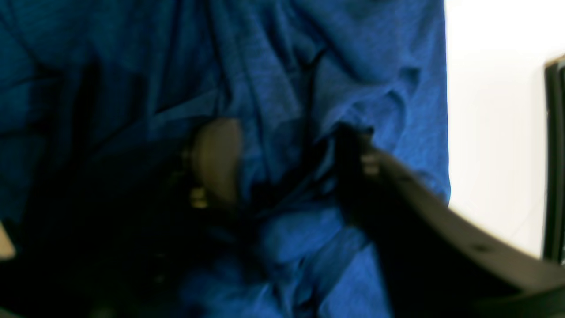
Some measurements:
(1) At what distance from the camera does the spot at pixel (564, 198) appear? A rough figure will do. Tell me briefly.
Solution: Depth: 25 centimeters.
